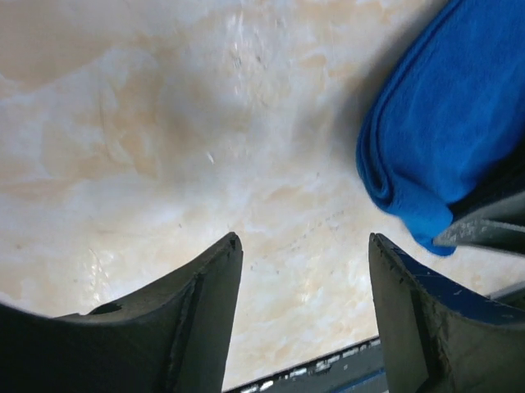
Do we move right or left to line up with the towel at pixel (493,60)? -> That's right.
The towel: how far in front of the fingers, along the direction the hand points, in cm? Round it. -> That'd be 11 centimetres.
